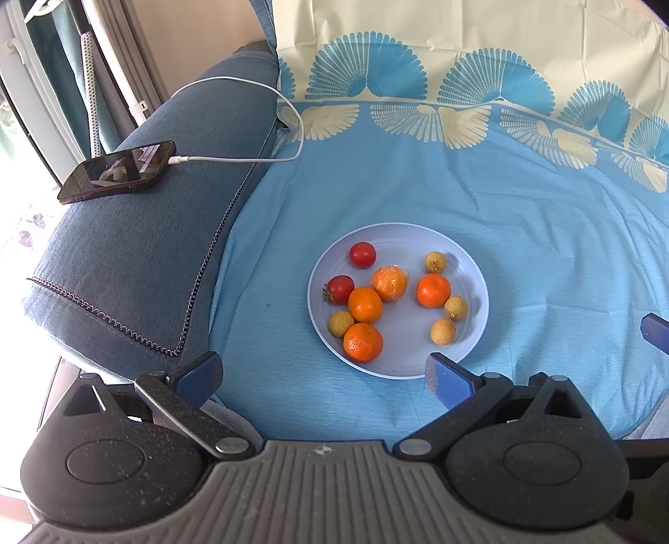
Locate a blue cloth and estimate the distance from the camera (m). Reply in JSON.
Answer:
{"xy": [523, 234], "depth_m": 0.375}

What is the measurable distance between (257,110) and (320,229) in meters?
0.26

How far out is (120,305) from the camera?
233 millimetres

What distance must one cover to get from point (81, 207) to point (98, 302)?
0.441 feet

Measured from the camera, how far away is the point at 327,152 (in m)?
0.53

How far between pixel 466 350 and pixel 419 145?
380 mm

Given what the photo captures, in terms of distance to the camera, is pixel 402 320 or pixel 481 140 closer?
pixel 402 320

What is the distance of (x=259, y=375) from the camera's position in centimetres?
31.1

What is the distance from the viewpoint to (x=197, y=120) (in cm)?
37.3

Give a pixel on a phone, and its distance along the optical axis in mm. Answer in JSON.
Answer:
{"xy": [117, 171], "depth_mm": 280}

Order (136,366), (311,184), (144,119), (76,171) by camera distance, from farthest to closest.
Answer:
1. (144,119)
2. (311,184)
3. (76,171)
4. (136,366)

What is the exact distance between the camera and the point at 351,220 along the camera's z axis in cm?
41.9

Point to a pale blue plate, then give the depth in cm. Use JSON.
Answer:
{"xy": [473, 331], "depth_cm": 29.4}

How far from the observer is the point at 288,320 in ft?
1.12

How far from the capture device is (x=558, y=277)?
1.071ft

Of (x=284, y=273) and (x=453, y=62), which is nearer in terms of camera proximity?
(x=284, y=273)

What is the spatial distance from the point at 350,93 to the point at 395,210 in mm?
349

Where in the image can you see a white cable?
(251, 158)

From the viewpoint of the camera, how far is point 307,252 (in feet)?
1.30

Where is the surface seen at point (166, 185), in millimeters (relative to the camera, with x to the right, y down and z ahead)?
(-176, -105, 299)

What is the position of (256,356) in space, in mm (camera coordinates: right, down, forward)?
(-75, 82, 323)
